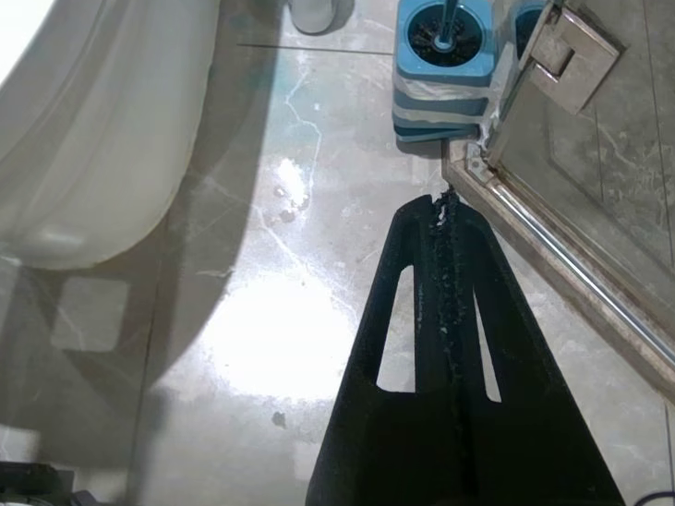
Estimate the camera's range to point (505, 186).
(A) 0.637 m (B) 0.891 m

A

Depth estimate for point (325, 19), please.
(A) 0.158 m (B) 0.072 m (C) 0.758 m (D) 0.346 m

C

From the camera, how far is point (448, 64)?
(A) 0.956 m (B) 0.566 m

B

